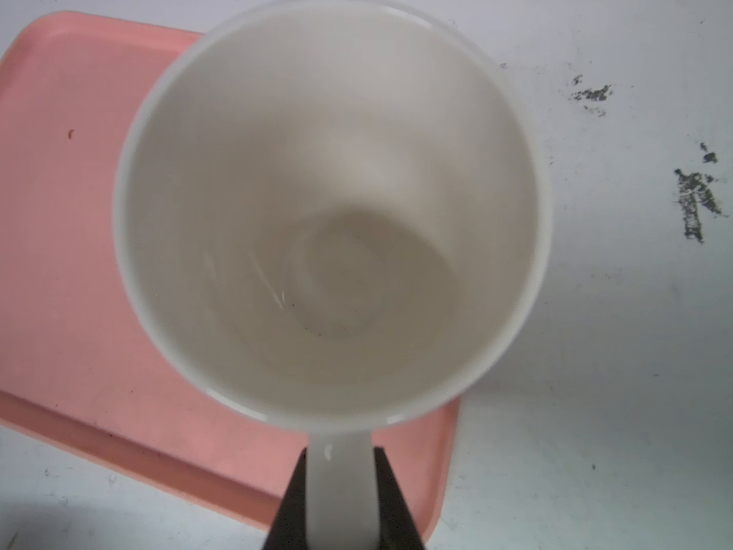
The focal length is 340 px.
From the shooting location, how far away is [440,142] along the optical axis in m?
0.091

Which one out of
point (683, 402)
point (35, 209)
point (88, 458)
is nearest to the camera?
point (88, 458)

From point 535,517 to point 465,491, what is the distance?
0.035 metres

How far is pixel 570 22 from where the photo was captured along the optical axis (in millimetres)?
273

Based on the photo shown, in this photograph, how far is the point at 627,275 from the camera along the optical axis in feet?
0.711

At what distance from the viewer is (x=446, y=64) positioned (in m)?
0.076

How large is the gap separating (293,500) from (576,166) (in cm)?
25.0

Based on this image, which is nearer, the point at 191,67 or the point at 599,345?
the point at 191,67

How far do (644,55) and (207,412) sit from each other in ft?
1.228

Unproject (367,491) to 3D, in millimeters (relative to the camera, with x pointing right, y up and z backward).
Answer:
(0, -39, -68)

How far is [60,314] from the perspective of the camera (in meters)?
0.203

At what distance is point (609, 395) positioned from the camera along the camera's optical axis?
198 millimetres

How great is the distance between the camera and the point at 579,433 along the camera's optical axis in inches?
7.56

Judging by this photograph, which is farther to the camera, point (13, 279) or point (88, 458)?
point (13, 279)

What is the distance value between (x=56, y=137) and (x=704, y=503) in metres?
0.448

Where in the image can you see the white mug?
(332, 204)

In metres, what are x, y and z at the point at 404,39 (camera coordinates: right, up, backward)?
(0.008, 0.049, -0.077)

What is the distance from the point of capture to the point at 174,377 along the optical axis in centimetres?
19.4
